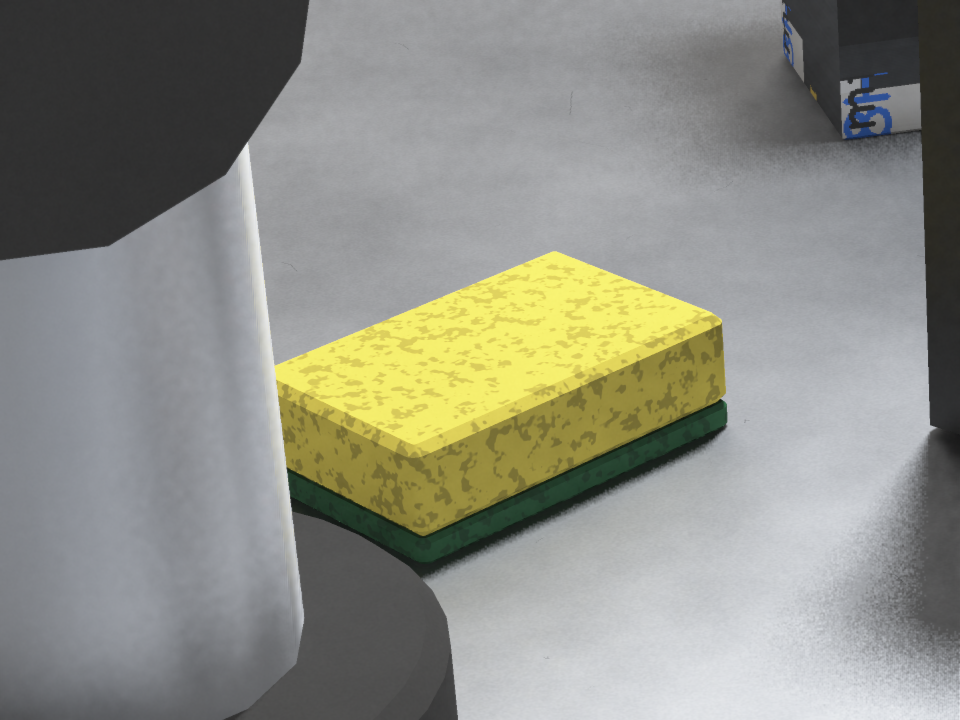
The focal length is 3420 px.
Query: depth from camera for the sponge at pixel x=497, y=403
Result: Around 27.6 inches.
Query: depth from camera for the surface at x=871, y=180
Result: Around 34.0 inches.
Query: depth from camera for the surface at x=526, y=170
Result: Around 35.0 inches.
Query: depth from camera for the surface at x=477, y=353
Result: Around 28.5 inches.
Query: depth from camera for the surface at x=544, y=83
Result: Around 37.2 inches.
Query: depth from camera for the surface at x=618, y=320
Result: Around 28.9 inches.
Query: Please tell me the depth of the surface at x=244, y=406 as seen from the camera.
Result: The depth is 22.4 inches.
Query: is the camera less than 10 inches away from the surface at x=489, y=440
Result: Nope
